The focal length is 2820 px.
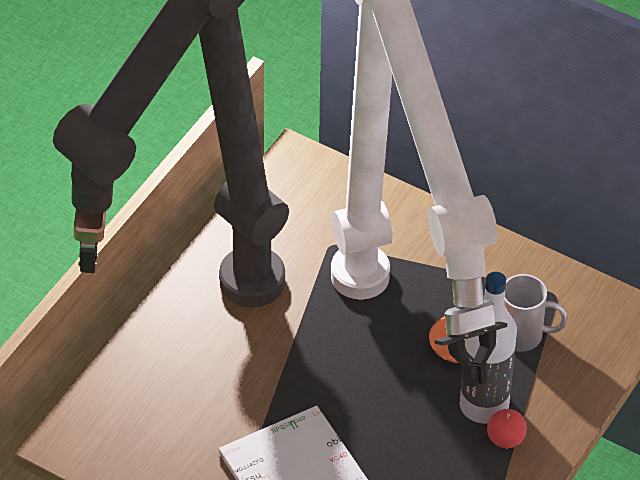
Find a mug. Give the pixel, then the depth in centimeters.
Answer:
[530,310], 432.8 centimeters

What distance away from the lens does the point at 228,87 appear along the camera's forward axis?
4055 mm

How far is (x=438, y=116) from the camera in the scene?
3884mm

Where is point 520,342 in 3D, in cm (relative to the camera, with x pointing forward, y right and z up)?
(438.7, 31.2, -16.0)

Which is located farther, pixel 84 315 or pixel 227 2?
pixel 84 315

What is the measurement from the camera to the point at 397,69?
3.897 m

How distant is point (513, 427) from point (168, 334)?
57.3cm

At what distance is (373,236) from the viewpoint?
172.17 inches

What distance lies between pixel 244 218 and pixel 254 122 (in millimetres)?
209

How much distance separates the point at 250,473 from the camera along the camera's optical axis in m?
4.231

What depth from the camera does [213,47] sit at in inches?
156.74

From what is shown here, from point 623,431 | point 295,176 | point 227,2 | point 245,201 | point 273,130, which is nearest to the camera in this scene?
point 227,2

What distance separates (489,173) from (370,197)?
46.5 centimetres

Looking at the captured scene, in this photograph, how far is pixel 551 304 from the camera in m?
4.349

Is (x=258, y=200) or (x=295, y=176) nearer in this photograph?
(x=258, y=200)

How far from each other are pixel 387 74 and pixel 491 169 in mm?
667

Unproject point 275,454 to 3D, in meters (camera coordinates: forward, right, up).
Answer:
(4.255, -0.067, -0.324)

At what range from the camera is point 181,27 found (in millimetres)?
3881
